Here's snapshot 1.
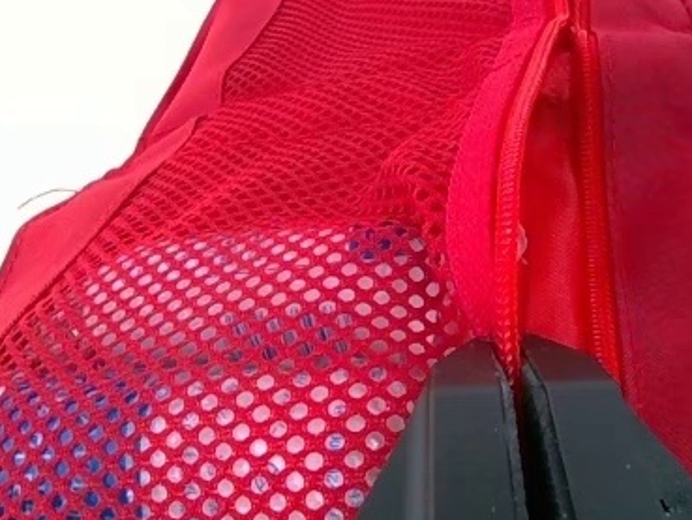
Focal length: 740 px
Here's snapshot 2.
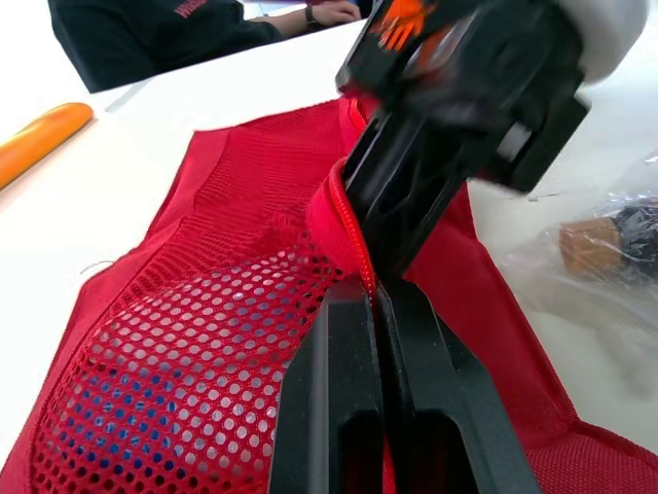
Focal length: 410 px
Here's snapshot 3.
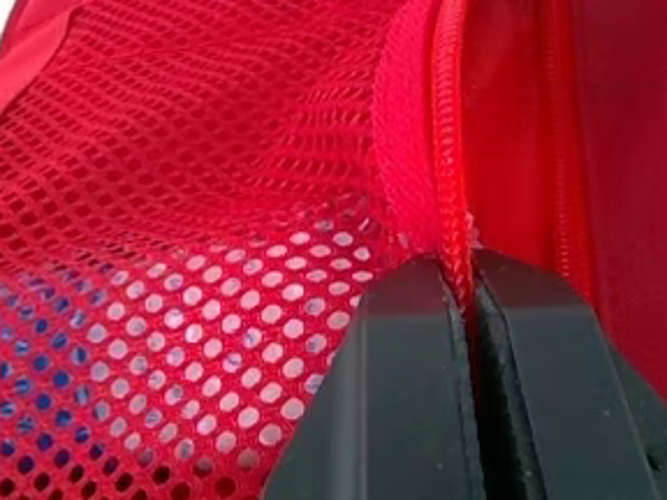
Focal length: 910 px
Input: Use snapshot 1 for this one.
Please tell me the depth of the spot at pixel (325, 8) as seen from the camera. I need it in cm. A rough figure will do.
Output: 24 cm.
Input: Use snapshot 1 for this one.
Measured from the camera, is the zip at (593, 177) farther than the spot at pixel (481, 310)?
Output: Yes.
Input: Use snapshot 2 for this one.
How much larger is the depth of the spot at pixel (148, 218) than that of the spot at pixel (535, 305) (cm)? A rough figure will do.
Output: 12 cm.
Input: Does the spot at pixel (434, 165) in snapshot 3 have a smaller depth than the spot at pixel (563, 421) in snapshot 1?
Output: No.
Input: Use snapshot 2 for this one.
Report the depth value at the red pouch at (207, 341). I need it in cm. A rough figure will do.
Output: 12 cm.
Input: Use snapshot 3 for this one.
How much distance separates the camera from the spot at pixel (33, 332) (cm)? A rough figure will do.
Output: 13 cm.
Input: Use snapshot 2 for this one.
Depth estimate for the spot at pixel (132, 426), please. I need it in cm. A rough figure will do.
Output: 11 cm.
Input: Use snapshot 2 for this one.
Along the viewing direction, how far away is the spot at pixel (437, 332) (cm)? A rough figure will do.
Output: 7 cm.
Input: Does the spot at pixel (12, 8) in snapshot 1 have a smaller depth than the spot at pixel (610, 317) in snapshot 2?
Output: No.
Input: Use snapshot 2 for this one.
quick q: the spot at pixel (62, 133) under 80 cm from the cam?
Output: Yes.
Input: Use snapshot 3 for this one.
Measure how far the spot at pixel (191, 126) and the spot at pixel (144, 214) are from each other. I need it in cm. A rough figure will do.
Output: 2 cm.
